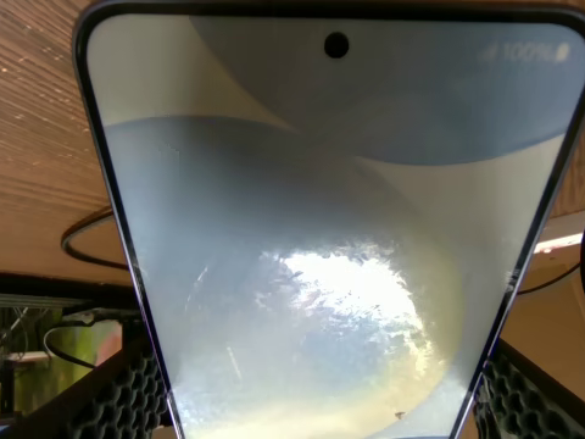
| hand-cam up/down offset from the gripper axis to the phone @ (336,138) | 2.2 in up |
| the phone L-R distance from jaws | 0.2 in to the right |
